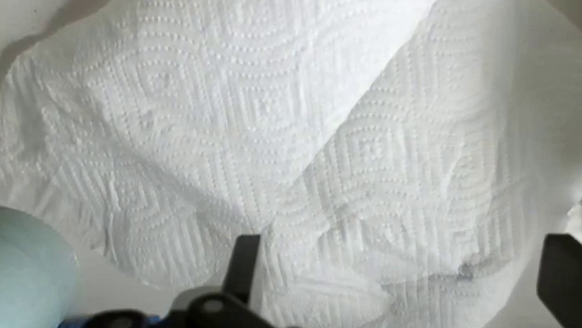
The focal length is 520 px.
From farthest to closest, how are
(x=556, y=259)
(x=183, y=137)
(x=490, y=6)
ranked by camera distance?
(x=183, y=137)
(x=490, y=6)
(x=556, y=259)

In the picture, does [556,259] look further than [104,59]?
No

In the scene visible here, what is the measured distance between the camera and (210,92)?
0.29 metres

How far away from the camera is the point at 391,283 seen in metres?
0.34

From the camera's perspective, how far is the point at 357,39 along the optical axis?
0.928 ft

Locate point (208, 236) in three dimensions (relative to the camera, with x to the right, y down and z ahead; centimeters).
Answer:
(-5.2, 4.6, 32.7)

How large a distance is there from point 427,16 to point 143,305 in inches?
9.98

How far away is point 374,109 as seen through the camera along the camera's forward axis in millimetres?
296

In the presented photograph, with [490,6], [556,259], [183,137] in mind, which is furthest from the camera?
[183,137]

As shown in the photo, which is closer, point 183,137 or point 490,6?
point 490,6

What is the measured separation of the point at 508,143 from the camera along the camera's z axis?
301 millimetres

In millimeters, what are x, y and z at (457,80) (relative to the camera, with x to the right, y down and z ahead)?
(93, -46, 289)

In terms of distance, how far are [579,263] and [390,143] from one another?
173 millimetres

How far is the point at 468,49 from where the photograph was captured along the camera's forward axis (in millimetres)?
283

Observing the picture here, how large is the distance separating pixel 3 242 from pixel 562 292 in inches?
11.22

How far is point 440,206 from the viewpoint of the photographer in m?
0.32

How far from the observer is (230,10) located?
0.915 ft

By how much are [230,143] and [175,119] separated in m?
0.03

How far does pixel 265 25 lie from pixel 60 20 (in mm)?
108

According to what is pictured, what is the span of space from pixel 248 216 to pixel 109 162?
0.09 meters

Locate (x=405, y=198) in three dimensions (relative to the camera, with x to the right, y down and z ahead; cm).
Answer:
(7.0, 2.2, 31.5)

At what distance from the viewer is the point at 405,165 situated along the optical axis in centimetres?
30.8
